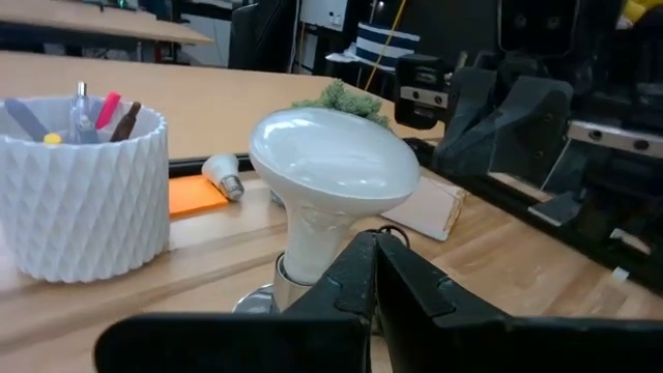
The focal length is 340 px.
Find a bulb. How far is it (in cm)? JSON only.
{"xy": [220, 166], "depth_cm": 42.2}
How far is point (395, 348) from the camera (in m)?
0.079
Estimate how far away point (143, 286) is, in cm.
27.9
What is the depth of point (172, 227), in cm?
35.3
